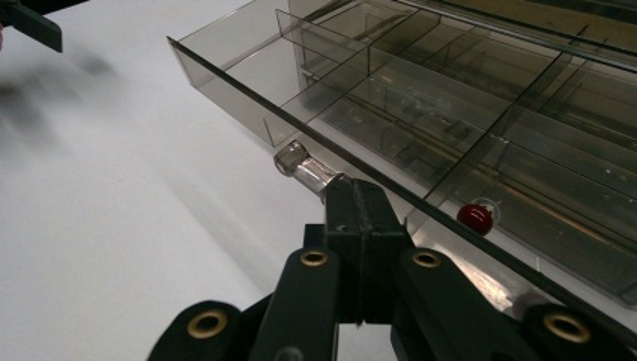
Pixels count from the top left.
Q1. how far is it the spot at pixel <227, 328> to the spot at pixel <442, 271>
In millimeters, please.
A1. 42 millimeters

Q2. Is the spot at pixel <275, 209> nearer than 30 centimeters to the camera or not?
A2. yes

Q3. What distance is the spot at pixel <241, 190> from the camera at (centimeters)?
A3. 22.2 centimeters

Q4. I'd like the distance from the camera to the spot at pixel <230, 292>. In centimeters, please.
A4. 17.8 centimeters

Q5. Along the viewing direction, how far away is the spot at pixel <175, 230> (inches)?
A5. 8.1 inches

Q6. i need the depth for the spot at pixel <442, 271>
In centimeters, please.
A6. 6.5 centimeters

